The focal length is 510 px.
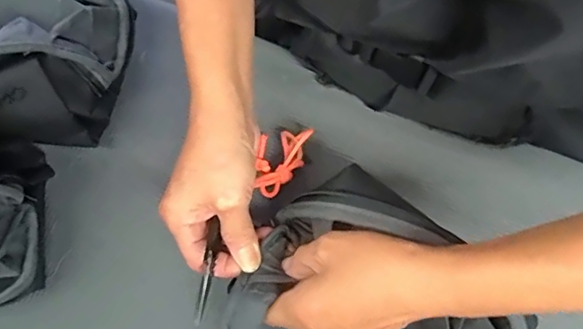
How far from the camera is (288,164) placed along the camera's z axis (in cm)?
37.8

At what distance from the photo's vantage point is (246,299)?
0.994 ft

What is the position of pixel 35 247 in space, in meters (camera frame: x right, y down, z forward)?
(-0.176, 0.057, 0.340)

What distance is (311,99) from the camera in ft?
1.450

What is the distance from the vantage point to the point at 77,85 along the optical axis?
361mm

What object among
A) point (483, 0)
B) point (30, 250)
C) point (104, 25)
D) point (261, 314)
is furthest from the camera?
point (104, 25)

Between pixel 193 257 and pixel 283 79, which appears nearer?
pixel 193 257

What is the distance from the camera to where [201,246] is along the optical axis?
0.318 metres

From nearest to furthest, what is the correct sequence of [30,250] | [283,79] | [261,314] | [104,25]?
[261,314], [30,250], [104,25], [283,79]

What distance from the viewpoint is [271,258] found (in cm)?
33.3

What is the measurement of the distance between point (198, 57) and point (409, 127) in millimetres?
206

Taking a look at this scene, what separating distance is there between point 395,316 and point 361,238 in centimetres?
4.6

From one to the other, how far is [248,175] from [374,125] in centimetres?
17.3

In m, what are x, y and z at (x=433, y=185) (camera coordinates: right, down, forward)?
(0.117, 0.019, 0.434)

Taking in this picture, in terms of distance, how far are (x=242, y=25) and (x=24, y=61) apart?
0.444ft

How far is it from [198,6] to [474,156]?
25.3 centimetres

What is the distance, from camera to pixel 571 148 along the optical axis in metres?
0.403

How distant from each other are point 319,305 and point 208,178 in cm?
9.8

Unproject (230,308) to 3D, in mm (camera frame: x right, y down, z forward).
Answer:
(-37, 88, 304)

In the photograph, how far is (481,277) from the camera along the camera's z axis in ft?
0.822

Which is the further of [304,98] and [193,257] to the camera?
[304,98]

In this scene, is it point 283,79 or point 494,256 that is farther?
point 283,79

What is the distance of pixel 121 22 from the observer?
0.388 metres
